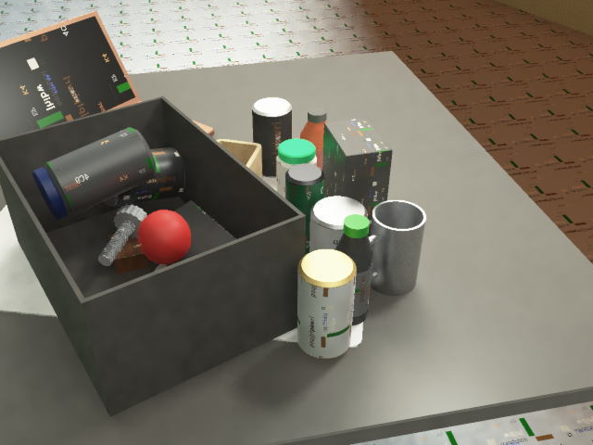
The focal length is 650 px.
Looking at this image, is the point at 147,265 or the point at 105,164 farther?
the point at 147,265

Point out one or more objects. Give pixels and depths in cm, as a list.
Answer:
- jar (95, 172): 78.0 cm
- mug (396, 246): 82.5 cm
- can (325, 303): 72.0 cm

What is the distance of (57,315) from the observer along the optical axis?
2.695 feet

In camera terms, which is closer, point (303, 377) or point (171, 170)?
point (303, 377)

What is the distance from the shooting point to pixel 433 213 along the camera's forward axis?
103.1 cm

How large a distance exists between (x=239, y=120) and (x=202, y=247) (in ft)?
1.843

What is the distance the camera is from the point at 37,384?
74.3 centimetres

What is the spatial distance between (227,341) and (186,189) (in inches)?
13.11

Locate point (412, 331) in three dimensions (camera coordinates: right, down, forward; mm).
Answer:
(147, 137, 821)

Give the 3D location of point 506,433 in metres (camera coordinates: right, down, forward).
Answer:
(0.497, 0.500, 1.553)

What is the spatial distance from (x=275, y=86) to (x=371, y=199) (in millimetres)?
605

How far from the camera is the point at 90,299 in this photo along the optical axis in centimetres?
61.0

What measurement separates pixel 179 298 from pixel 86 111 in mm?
698

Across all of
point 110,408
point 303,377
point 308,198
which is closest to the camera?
point 110,408

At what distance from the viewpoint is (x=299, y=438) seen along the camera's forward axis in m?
0.691

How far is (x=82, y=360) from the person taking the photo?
747 millimetres

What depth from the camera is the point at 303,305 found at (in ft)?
2.427

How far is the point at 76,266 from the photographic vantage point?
2.980 ft
